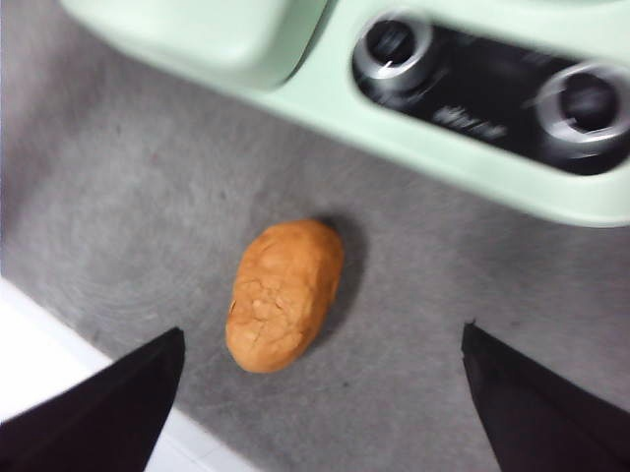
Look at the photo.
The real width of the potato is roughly 5.4 cm.
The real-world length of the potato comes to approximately 8.6 cm.
